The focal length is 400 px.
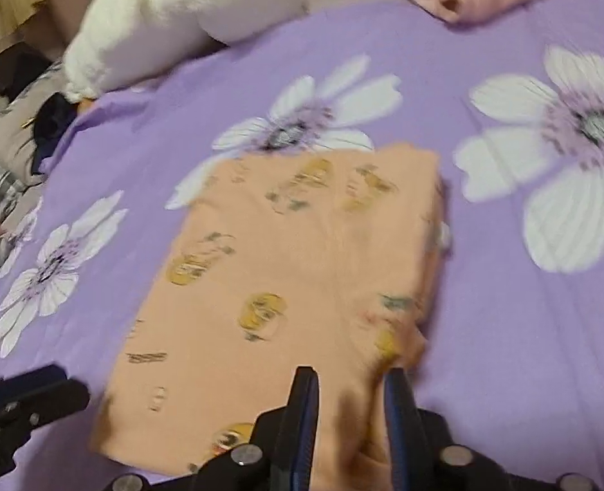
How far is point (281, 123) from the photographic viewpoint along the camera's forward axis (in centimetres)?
41.5

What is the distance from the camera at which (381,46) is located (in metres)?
0.41

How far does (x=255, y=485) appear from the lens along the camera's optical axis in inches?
2.75

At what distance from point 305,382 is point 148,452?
117 mm

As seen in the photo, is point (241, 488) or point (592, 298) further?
point (592, 298)

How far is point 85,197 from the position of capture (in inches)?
21.58

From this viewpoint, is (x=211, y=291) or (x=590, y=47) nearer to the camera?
(x=211, y=291)

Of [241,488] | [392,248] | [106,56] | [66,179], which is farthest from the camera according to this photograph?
[66,179]

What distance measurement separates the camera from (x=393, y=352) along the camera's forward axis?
142 mm

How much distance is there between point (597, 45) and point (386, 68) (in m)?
0.23

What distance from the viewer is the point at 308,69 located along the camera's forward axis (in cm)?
46.6

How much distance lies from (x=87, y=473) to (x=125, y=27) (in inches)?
22.28

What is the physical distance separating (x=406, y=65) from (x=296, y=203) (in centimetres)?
23.8

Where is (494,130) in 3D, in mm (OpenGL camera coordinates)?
(138, 88, -258)

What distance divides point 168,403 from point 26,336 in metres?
0.29

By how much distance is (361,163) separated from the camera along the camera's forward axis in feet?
0.79

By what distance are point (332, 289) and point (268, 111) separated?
1.103 ft

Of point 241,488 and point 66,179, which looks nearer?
point 241,488

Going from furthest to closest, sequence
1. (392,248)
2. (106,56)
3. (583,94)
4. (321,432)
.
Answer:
(106,56), (583,94), (392,248), (321,432)

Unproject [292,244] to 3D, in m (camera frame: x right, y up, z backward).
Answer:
(-0.005, 0.001, -0.222)

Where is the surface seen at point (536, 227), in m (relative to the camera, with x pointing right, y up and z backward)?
(0.125, 0.012, -0.185)

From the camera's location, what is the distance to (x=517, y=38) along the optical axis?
321 millimetres

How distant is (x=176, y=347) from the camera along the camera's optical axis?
0.657 ft
